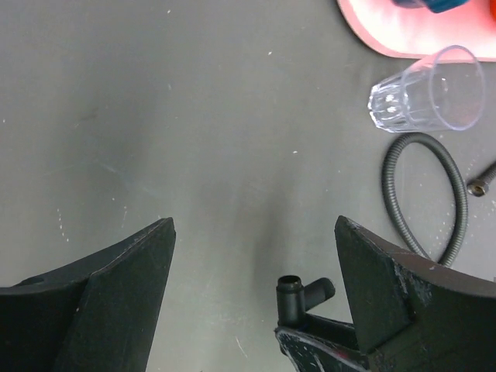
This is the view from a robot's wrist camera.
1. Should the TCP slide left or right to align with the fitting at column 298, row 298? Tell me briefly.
Should be right.
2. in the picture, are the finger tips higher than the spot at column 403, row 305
Yes.
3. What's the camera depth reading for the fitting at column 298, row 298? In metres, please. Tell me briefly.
It's about 0.249 m away.
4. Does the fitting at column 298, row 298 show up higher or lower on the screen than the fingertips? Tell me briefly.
The fitting at column 298, row 298 is lower in the 2D image.
